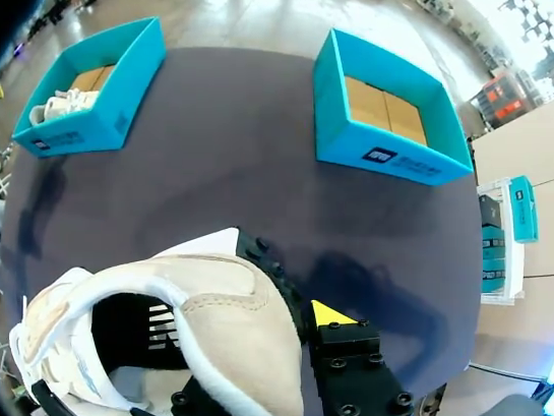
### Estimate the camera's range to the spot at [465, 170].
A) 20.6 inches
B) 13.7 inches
B) 13.7 inches

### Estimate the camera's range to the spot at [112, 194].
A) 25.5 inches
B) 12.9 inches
B) 12.9 inches

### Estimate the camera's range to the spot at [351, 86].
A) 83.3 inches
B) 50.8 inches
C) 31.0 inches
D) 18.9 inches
D) 18.9 inches

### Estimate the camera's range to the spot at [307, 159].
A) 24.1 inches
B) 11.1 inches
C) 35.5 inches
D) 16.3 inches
D) 16.3 inches

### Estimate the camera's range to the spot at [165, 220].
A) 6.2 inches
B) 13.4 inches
B) 13.4 inches

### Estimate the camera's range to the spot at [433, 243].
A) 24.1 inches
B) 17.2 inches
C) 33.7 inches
B) 17.2 inches

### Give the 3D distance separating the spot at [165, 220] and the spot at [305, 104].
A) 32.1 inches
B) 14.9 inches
B) 14.9 inches

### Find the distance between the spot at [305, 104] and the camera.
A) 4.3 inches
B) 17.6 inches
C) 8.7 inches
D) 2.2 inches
B) 17.6 inches

